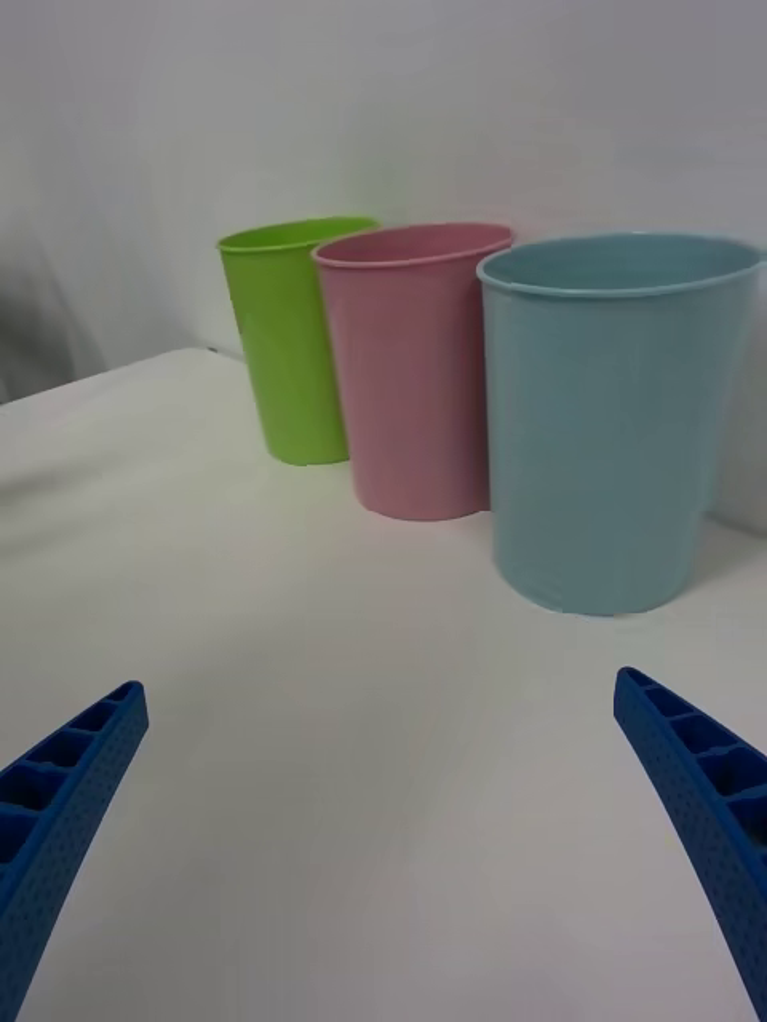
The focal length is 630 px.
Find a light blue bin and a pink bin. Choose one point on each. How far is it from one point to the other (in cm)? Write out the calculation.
Light blue bin: at (608, 392), depth ≈ 34.4 cm
Pink bin: at (406, 328), depth ≈ 45.9 cm
Gap across the image ≈ 12.6 cm
Depth gap = 45.9 - 34.4 = 11.5 cm
Straight-line distance = sqrt(gap across the image^2 + depth gap^2) = sqrt(12.6^2 + 11.5^2) = 17.1 cm
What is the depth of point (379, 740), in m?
0.365
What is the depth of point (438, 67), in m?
0.516
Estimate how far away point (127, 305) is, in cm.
123.4
